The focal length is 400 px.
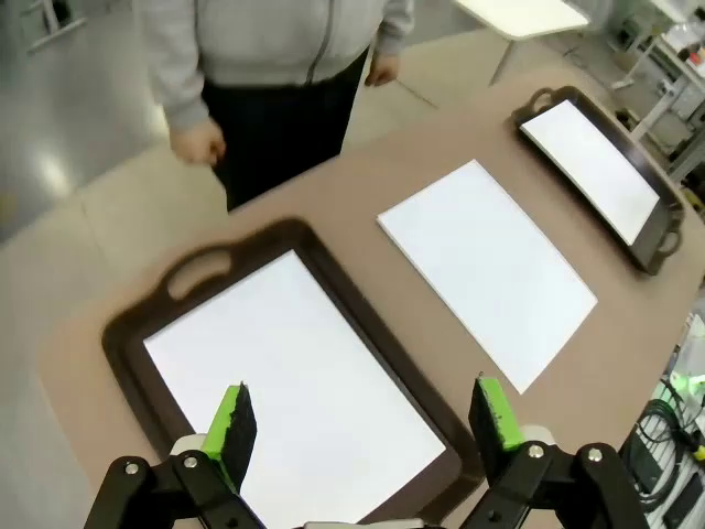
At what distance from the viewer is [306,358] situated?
436 mm

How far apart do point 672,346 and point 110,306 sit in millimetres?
863

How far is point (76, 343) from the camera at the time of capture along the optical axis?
1.318 feet

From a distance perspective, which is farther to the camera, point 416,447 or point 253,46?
point 253,46

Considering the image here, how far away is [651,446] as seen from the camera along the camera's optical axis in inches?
23.06

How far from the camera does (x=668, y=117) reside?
234.5cm

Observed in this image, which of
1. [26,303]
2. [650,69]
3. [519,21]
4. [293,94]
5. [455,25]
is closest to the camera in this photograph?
[293,94]

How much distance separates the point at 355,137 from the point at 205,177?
0.732 m

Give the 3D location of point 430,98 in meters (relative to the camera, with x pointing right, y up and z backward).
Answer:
(0.431, 0.951, -2.048)

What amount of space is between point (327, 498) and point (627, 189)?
74.8cm

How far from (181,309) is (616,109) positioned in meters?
2.943

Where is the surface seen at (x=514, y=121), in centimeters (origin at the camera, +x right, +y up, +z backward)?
(28.5, 26.0, -62.7)

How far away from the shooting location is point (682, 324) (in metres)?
0.547

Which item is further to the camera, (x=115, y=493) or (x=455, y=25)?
(x=455, y=25)

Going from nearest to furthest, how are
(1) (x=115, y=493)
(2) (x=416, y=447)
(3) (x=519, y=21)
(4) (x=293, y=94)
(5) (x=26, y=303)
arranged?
(1) (x=115, y=493) < (2) (x=416, y=447) < (4) (x=293, y=94) < (3) (x=519, y=21) < (5) (x=26, y=303)

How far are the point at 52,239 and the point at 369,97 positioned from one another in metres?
1.678

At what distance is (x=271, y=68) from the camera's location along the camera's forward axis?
0.551 m

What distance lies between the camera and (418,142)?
0.600m

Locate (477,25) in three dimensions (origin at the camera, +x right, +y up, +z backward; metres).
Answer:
(0.930, 1.816, -2.480)

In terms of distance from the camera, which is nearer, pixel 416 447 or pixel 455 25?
pixel 416 447

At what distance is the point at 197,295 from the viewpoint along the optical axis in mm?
445

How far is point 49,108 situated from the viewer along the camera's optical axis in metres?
1.566

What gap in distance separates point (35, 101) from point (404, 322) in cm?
235.6
